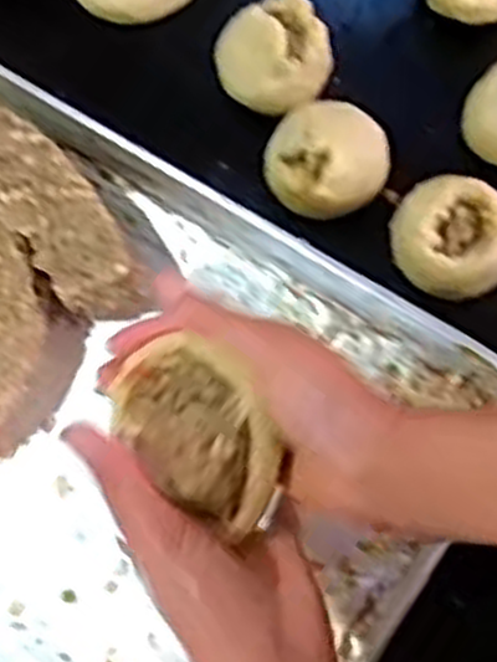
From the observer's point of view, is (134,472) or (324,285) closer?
(134,472)

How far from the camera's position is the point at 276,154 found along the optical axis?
2.189ft

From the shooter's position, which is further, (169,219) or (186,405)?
(169,219)

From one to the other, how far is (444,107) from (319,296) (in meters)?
0.23

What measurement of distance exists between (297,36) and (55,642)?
1.403ft

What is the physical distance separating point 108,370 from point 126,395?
0.03 m

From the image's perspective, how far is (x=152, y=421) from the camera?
17.45 inches

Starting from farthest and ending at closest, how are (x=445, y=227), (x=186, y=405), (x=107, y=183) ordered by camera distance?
(x=107, y=183) → (x=445, y=227) → (x=186, y=405)

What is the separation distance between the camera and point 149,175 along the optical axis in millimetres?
676

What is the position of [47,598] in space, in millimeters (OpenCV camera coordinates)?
(-127, 168, 626)

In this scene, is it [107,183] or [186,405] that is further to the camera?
[107,183]

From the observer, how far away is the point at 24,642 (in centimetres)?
61.5

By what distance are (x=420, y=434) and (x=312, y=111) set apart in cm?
31.0

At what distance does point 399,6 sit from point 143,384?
0.46 metres

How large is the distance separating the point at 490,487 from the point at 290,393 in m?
0.09

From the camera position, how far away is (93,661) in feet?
2.00

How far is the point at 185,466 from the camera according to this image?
0.43m

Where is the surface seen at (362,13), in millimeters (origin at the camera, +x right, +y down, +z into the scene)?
(91, -256, 801)

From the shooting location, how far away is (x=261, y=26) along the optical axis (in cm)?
67.5

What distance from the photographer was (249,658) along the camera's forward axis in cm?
39.0

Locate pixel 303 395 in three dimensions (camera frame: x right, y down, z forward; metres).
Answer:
(0.023, 0.027, 0.428)

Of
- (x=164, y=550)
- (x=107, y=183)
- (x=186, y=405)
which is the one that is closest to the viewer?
(x=164, y=550)

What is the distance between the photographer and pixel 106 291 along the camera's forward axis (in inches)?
24.94
